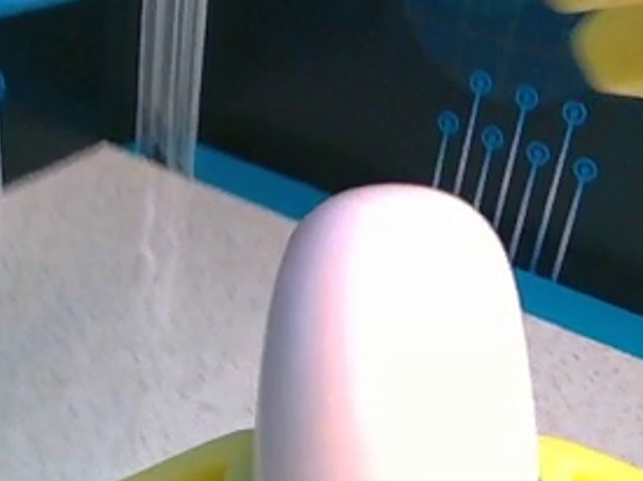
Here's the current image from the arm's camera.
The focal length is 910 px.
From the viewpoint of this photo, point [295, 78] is 74.7 centimeters away.
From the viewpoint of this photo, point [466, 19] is 64.8 centimeters away.
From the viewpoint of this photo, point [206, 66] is 78.9 centimeters away.
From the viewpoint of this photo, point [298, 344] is 6.5 centimeters away.
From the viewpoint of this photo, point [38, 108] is 69.8 centimeters away.
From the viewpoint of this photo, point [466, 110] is 67.8 centimeters away.
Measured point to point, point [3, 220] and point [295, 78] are 25.1 centimeters apart.
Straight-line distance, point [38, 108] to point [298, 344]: 67.6 centimeters.
